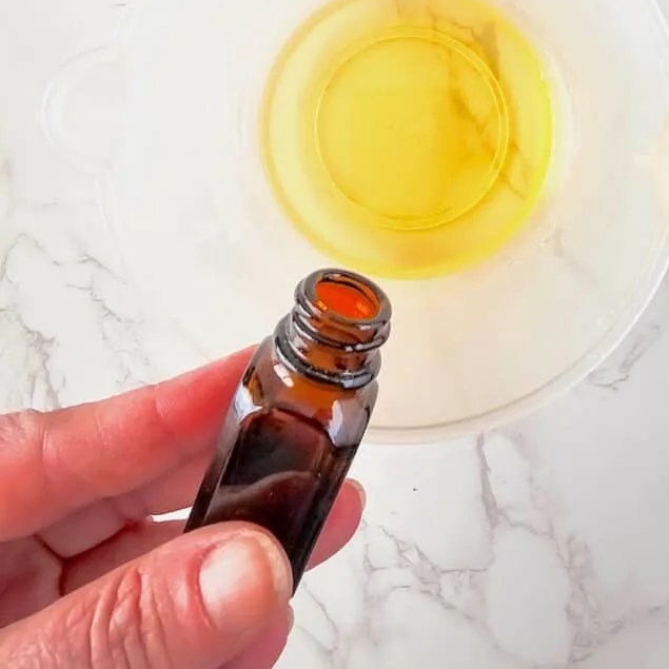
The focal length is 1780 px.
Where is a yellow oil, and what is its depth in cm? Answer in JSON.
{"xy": [407, 129], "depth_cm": 44.1}
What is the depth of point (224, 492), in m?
0.326
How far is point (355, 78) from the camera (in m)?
0.447
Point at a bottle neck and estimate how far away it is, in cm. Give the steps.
Pixel: (334, 329)
Edge pixels: (319, 380), (353, 272)
Size in pixels = √((353 − 319)² + (380 − 272)²) = 113 px
True size ≈ 2.0 cm
Distance = focal length × true size / size in pixels = 1780 × 2.0 / 113 = 31.5 cm
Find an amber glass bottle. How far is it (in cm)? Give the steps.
Pixel: (300, 413)
Edge pixels: (255, 522), (356, 275)
Size in pixels = √((356 − 255)² + (522 − 275)²) = 267 px
True size ≈ 4.8 cm
Distance = focal length × true size / size in pixels = 1780 × 4.8 / 267 = 32.0 cm
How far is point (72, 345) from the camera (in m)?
0.428
